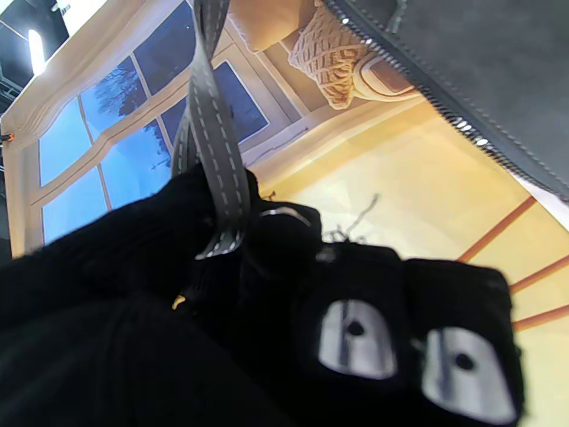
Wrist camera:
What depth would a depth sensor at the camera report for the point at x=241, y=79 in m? 0.716 m
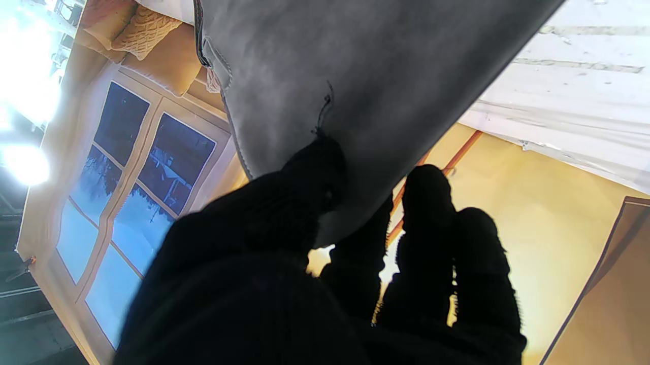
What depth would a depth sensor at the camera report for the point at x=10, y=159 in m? 3.487 m
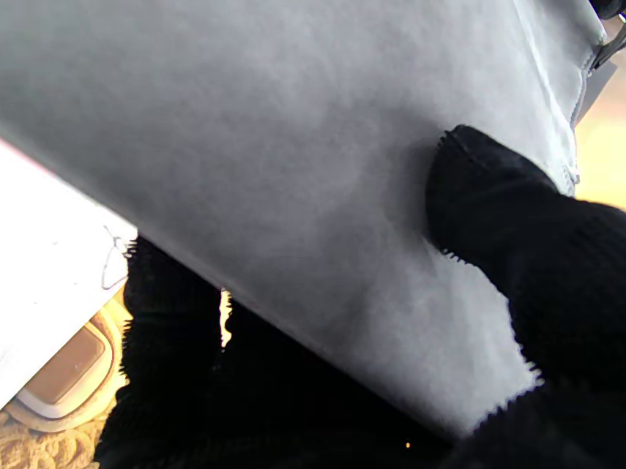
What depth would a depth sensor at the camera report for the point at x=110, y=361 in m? 0.503 m
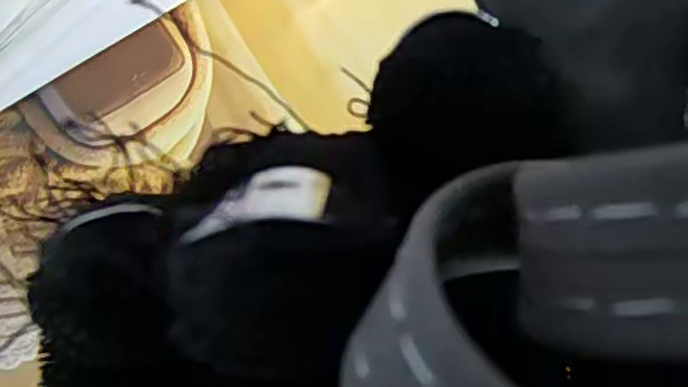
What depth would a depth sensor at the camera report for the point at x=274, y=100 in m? 0.536 m
